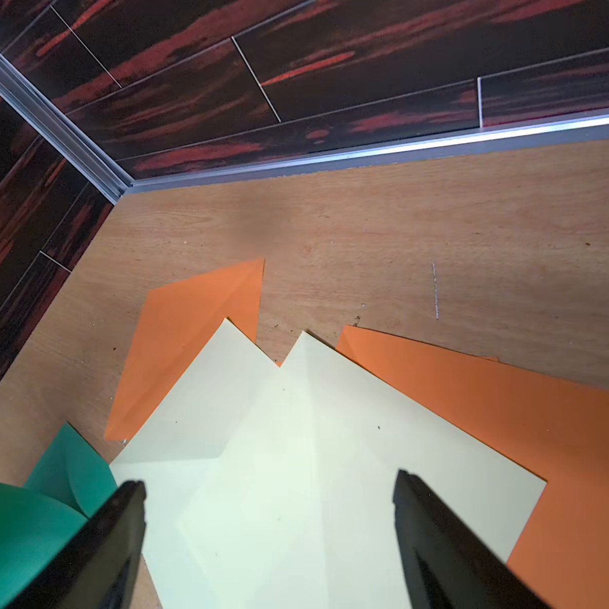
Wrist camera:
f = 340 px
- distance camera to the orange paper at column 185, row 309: 42 centimetres
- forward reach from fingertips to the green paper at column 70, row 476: 20 centimetres
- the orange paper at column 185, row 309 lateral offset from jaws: left 10 centimetres
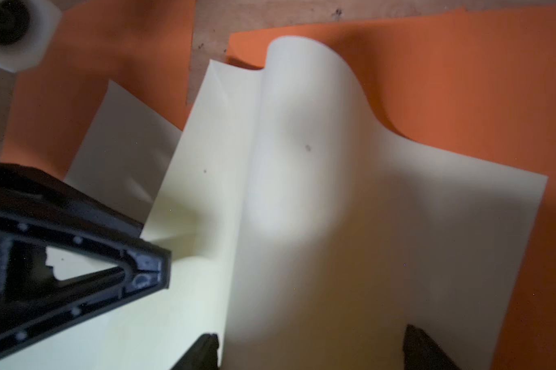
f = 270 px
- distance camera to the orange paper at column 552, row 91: 9 centimetres
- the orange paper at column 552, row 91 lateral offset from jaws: right 8 centimetres
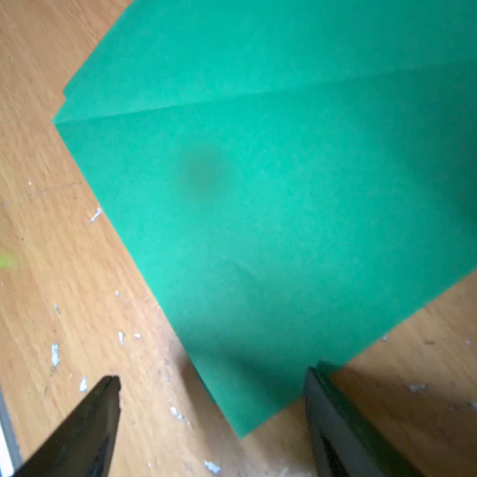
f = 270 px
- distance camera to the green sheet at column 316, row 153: 10 centimetres
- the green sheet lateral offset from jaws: right 4 centimetres
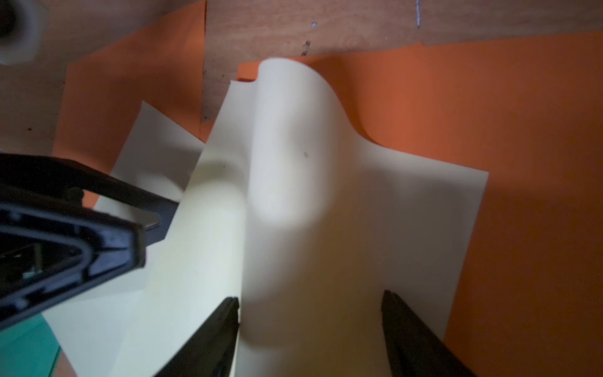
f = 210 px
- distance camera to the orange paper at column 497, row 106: 9 centimetres
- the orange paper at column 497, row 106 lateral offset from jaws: right 9 centimetres
